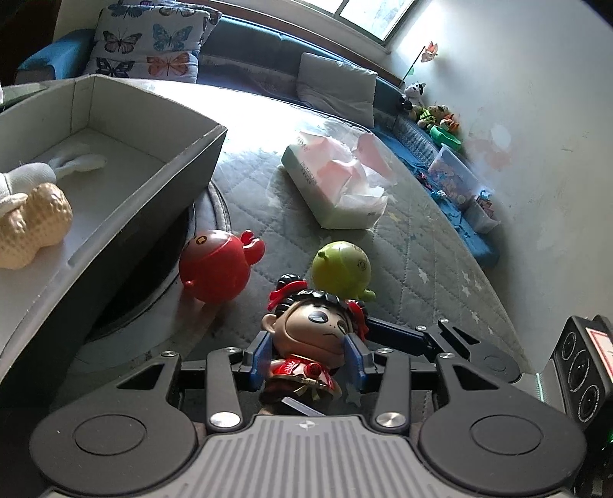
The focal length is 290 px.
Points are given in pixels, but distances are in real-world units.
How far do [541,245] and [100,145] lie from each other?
2.10 m

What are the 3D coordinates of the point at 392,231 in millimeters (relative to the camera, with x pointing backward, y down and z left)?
(-383, -51, -117)

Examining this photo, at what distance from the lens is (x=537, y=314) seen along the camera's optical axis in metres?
1.41

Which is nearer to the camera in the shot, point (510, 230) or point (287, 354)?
point (287, 354)

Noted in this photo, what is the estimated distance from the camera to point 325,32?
1.90 m

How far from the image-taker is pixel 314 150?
306 millimetres

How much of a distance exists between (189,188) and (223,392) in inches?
7.40

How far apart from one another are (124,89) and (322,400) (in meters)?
0.33

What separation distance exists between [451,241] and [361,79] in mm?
1725

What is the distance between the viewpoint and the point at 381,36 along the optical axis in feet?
7.17

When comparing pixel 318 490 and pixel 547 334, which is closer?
pixel 318 490

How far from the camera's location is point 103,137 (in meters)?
0.23

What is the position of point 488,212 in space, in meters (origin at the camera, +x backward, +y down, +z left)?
(-1.606, -0.371, -1.205)

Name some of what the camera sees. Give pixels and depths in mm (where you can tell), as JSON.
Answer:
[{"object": "tissue pack", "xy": [333, 188], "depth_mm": 281}, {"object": "red round toy", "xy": [217, 268], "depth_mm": 165}, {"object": "green alien toy", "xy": [341, 266], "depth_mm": 219}, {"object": "grey box", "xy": [127, 192]}, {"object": "big-headed doll figurine", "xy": [312, 333], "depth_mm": 152}, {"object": "butterfly cushion", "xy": [149, 50], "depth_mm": 906}]

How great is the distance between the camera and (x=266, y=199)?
0.30m

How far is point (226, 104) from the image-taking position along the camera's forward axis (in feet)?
1.32

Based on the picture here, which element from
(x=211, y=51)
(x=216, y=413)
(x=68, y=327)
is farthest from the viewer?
(x=211, y=51)

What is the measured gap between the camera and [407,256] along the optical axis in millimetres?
363
